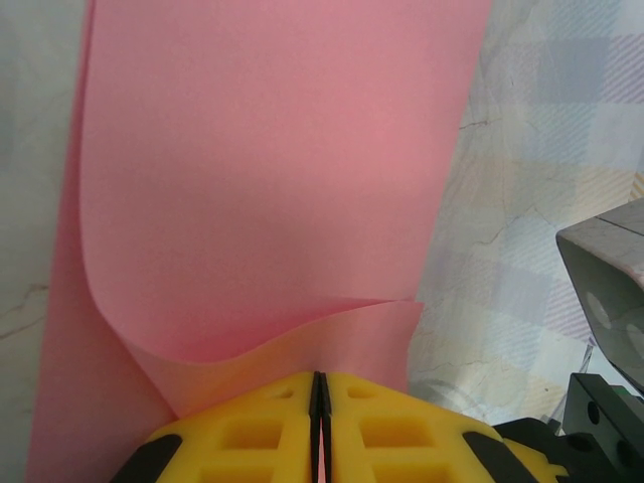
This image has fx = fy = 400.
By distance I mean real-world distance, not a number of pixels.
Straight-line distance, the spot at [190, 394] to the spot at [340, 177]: 5 cm.
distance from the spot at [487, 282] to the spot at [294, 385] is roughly 12 cm
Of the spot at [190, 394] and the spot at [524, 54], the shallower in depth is the spot at [190, 394].
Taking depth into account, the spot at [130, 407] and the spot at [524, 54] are 17 cm apart.
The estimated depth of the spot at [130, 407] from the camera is 6 cm.
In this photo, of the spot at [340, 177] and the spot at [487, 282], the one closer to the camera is the spot at [340, 177].
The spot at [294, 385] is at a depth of 8 cm.
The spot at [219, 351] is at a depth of 7 cm.
